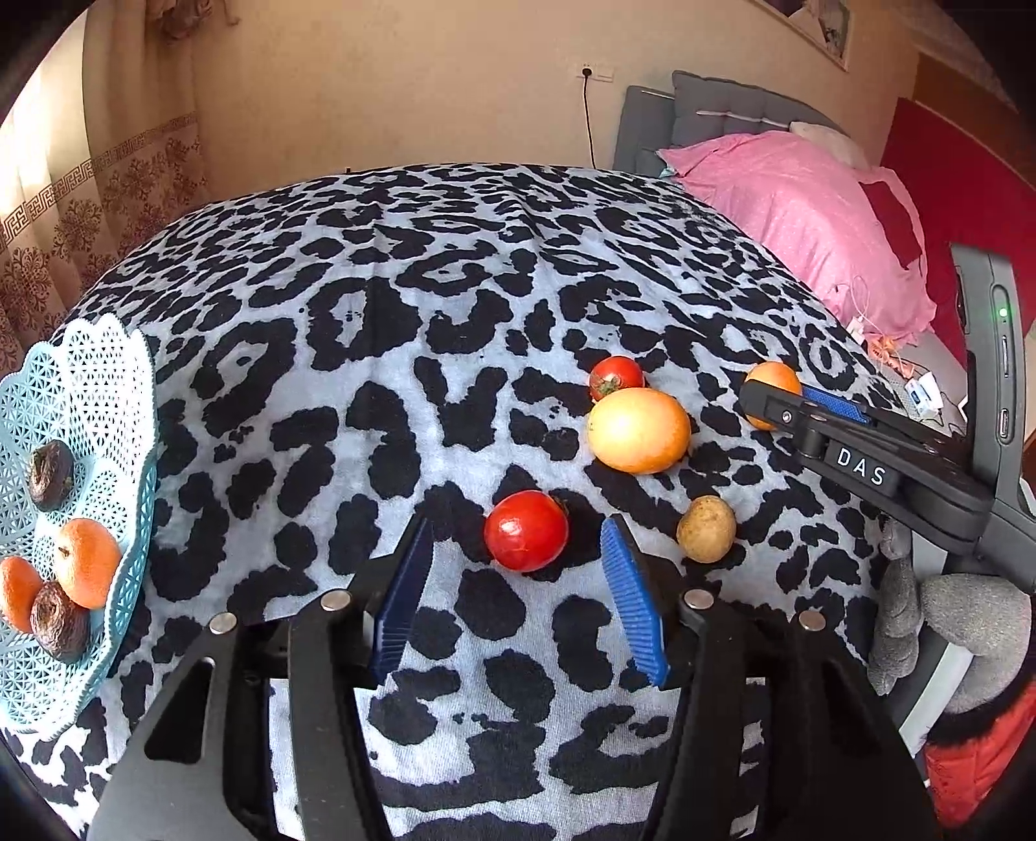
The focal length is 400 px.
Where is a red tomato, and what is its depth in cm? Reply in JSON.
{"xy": [526, 530], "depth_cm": 12.9}
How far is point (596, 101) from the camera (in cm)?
120.9
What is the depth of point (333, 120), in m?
1.01
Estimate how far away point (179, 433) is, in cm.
15.3
